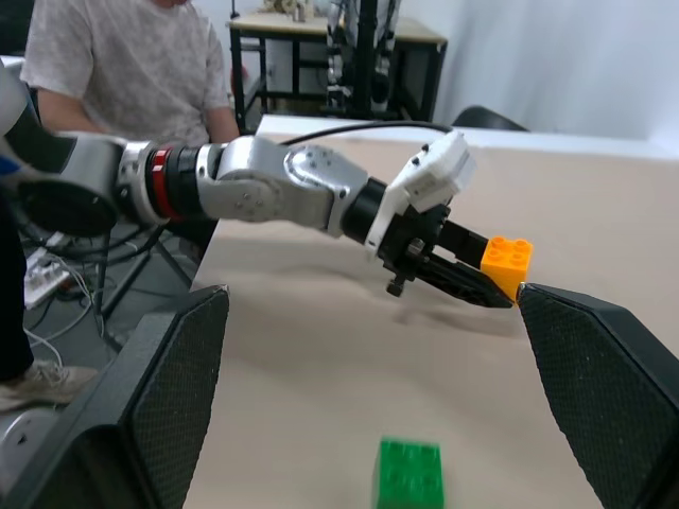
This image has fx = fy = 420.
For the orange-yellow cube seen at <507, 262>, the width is 3.5 centimetres.
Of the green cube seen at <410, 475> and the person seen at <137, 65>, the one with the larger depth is the person.
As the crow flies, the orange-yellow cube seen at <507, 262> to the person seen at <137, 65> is 96.7 centimetres.
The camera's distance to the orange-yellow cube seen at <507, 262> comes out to 32.1 centimetres.
